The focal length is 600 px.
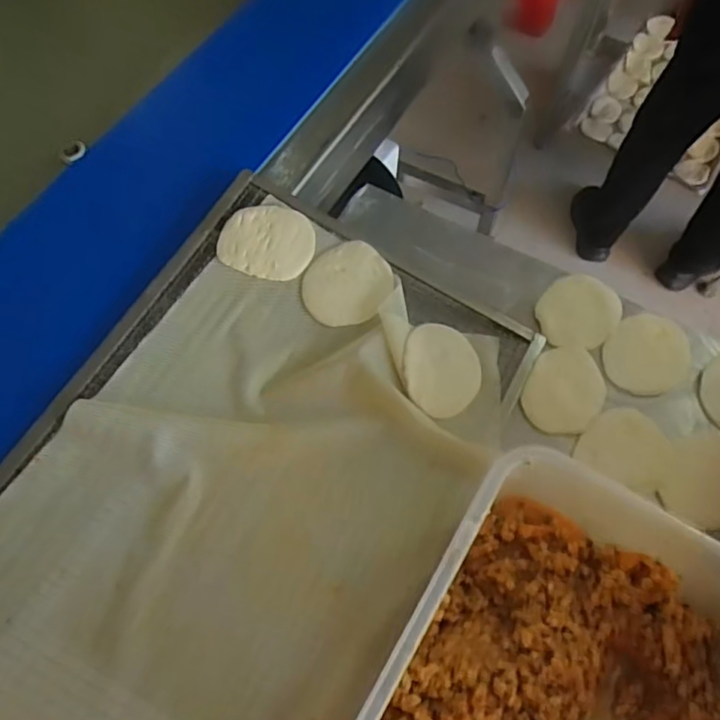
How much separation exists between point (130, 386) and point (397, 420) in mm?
267

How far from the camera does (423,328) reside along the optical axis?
0.643m

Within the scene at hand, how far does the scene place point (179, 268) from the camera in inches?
24.89

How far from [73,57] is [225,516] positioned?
140.9 centimetres

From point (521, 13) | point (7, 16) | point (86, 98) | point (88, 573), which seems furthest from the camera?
point (521, 13)

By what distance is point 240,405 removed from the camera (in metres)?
0.599

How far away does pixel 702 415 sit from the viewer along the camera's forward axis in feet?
2.096

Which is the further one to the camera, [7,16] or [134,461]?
[7,16]

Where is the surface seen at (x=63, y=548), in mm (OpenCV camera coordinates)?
(-267, 169, 536)

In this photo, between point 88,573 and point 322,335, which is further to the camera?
point 322,335

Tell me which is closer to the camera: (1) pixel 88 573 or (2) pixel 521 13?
(1) pixel 88 573

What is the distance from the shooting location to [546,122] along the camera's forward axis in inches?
69.44

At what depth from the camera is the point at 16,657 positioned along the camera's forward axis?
507mm

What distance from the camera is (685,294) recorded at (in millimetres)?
1659

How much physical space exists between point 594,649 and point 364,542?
21.4 centimetres

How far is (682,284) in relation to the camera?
1578 mm

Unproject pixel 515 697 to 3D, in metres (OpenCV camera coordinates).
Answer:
(0.120, 0.261, 0.466)

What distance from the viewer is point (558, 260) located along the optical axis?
168.7cm

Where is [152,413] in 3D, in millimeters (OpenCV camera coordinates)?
(-201, 52, 577)

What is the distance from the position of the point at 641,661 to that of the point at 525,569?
124 mm

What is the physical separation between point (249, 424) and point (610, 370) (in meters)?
0.395

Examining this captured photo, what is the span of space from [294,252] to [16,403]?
45.7cm

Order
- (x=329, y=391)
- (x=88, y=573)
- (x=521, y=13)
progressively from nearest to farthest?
(x=88, y=573), (x=329, y=391), (x=521, y=13)
